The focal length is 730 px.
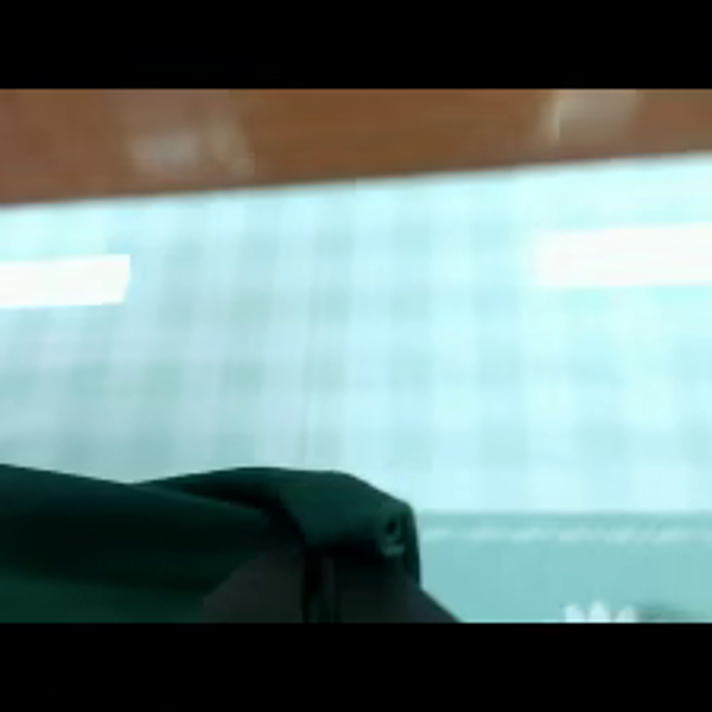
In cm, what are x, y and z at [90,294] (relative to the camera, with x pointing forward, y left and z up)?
(77.5, 23.3, 10.8)

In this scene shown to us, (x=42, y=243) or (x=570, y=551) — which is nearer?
(x=570, y=551)

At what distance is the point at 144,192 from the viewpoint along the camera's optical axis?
824 millimetres

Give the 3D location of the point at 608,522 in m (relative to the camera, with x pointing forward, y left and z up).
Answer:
(0.572, -0.235, -0.100)

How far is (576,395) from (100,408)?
1.446ft

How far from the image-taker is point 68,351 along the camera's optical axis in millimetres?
746

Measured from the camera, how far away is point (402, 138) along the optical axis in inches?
29.04

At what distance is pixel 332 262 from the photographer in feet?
2.436

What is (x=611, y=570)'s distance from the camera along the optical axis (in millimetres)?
555

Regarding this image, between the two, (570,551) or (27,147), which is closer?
(570,551)

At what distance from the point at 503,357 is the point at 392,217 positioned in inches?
7.84

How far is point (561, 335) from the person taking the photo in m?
0.660

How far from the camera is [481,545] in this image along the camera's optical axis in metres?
0.582

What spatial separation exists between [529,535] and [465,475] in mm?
70

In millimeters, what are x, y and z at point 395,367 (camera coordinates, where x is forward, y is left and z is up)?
(673, -80, 26)

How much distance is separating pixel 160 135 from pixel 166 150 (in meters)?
0.019

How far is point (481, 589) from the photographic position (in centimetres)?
56.5

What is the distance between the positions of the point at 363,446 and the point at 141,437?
21.0cm

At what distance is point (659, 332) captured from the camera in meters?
0.644

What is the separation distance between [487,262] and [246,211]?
0.266m
